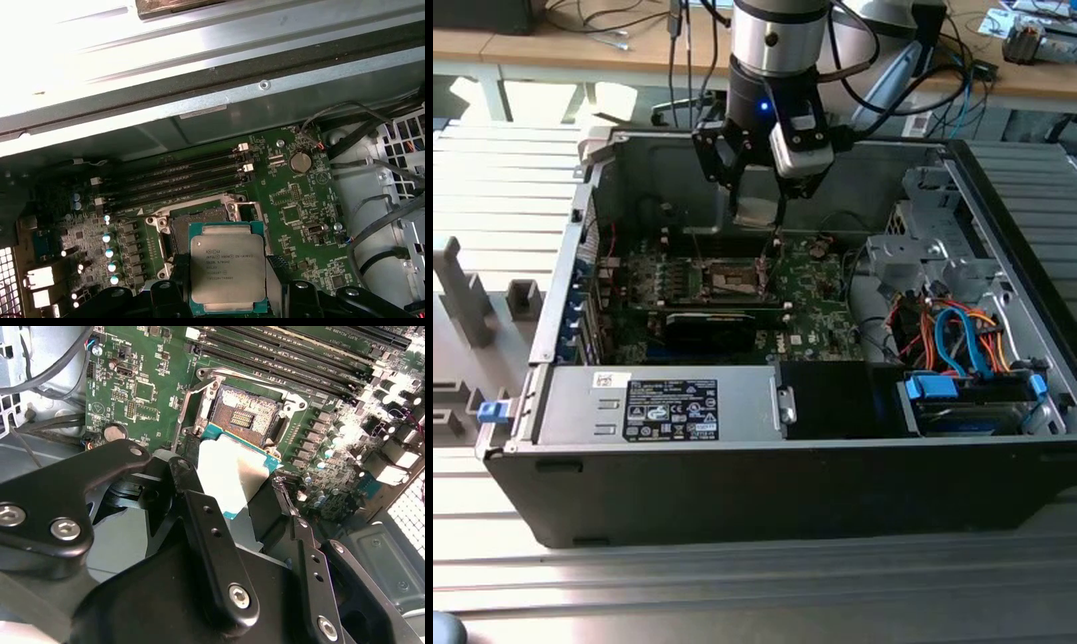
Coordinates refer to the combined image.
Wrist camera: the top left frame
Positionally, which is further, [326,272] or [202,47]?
[202,47]

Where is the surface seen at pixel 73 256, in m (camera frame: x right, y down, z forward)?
(-0.140, 0.096, 0.264)

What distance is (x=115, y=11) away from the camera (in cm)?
29.6

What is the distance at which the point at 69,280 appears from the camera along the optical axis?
26.1 cm

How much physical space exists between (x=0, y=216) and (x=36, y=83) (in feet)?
0.538

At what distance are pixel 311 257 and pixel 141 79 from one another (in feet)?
0.847

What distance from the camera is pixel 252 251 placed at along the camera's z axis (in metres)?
0.146

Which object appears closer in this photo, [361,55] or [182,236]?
[361,55]

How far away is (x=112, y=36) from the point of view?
294mm

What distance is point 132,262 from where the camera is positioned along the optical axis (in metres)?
0.256

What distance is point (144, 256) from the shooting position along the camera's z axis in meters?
0.263

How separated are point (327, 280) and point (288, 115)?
16.8 cm

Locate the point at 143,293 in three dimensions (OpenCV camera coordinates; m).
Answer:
(-0.028, 0.053, 0.105)

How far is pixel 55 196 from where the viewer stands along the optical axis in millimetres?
270

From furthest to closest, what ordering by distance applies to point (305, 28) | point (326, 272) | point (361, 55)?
1. point (305, 28)
2. point (326, 272)
3. point (361, 55)

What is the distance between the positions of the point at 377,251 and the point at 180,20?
1.070ft

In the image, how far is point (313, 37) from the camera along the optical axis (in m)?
0.288

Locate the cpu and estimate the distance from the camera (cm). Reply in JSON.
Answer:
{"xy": [228, 268], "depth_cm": 14.5}
